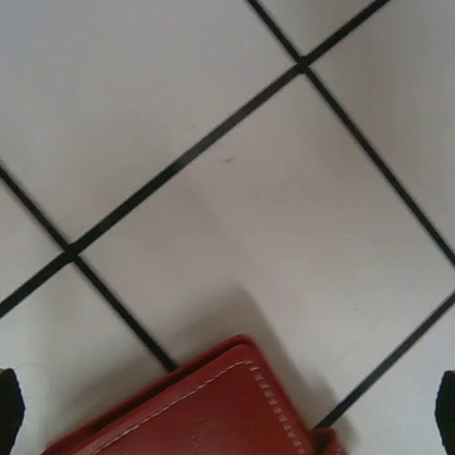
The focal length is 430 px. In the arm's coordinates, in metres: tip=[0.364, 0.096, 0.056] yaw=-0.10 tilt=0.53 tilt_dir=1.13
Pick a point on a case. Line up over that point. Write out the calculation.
Case: at (203, 428)
Where the gripper would land: (203, 352)
Offset right in the picture ~ -0.002 m
Offset up in the picture ~ -0.020 m
Picture right, in the arm's axes = (cos(yaw), sin(yaw)) = (cos(-0.10), sin(-0.10)) = (0.995, -0.100)
Picture up, in the arm's axes = (-sin(yaw), cos(yaw)) = (0.100, 0.995)
Move = offset right * picture right + offset up * picture up = -0.002 * (0.995, -0.100) + (-0.020) * (0.100, 0.995) = (-0.004, -0.020) m
New position = tip + move = (0.364, 0.096) + (-0.004, -0.020) = (0.360, 0.076) m
Distance to move = sqrt((-0.004)**2 + (-0.020)**2) = 0.02040 m
Already lined up (within 0.02 m)? 0.02040 >= 0.02, so no
